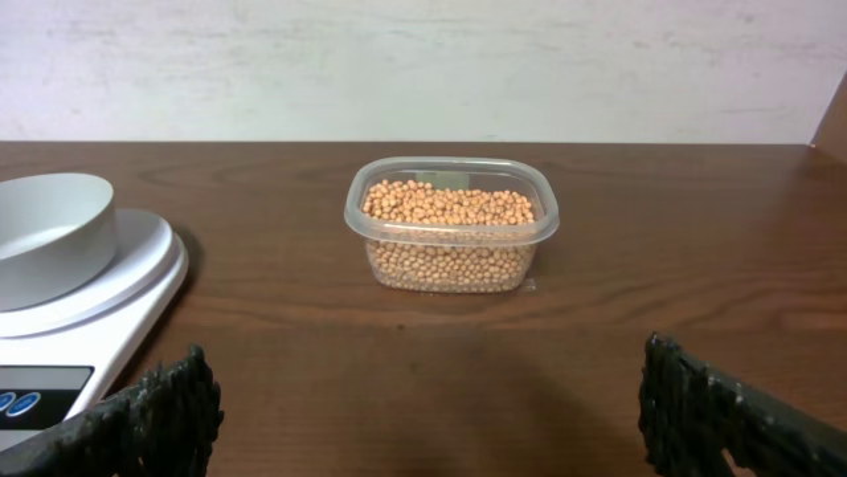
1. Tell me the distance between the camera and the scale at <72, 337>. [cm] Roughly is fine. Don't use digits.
Twenty-eight centimetres.
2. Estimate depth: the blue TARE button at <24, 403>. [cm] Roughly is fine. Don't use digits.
Twenty-four centimetres.
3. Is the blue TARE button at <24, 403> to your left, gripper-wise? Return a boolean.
True
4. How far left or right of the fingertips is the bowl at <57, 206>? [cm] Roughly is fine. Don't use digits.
Left by twenty-eight centimetres.
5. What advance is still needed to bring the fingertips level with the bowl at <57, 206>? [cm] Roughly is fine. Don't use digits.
Twenty-four centimetres.
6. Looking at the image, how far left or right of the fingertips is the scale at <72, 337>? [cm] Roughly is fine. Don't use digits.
Left by twenty-three centimetres.
